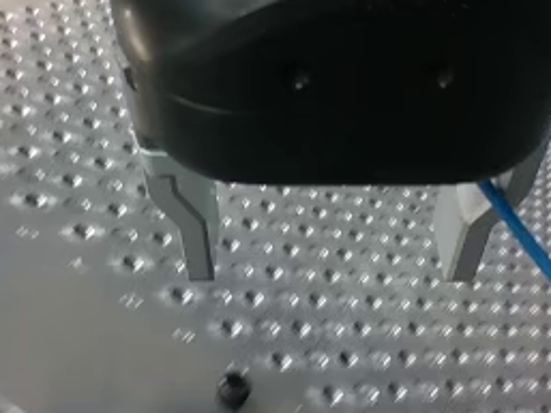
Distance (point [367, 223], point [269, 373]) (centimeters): 12.5
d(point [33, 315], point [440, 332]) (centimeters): 16.1
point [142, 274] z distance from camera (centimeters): 21.8
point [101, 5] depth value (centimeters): 38.6
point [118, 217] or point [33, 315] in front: point [33, 315]
